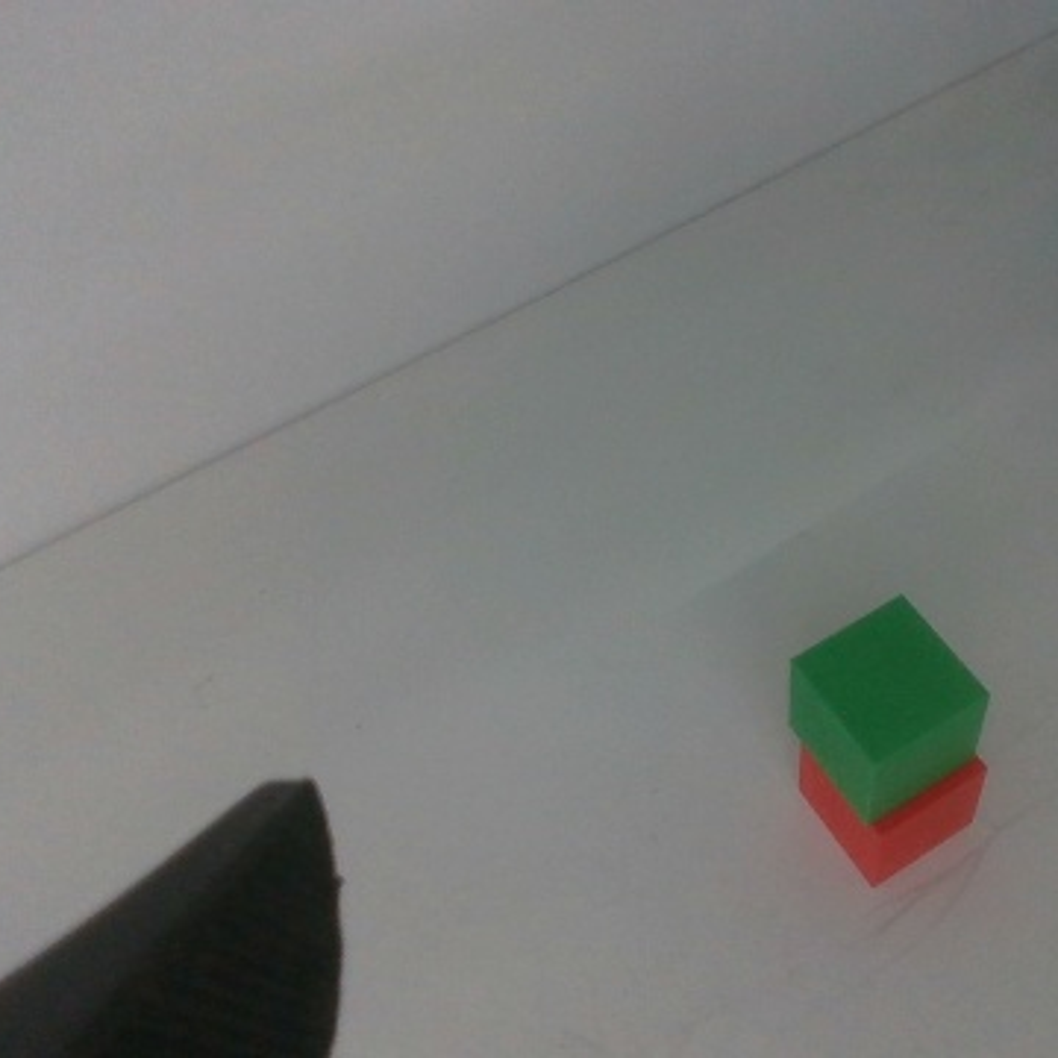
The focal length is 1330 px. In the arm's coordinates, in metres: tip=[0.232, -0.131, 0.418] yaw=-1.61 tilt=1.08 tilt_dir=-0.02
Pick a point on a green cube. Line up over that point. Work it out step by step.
Green cube: at (886, 692)
Spot straight below the gripper: below the image
Offset right in the image ≈ 0.041 m
Offset up in the image ≈ 0.191 m
Image right, in the arm's axes = (cos(yaw), sin(yaw)) = (cos(-1.61), sin(-1.61)) = (-0.039, -0.999)
Image up, in the arm's axes = (-sin(yaw), cos(yaw)) = (0.999, -0.039)
Move = offset right × image right + offset up × image up = 0.041 × (-0.039, -0.999) + 0.191 × (0.999, -0.039) = (0.189, -0.048) m
Goal = tip + move = (0.232, -0.131) + (0.189, -0.048) = (0.421, -0.179) m
Distance to move = √(0.189² + (-0.048)²) = 0.195 m
Already lined up (within 0.02 m)? 0.195 ≥ 0.02, so no
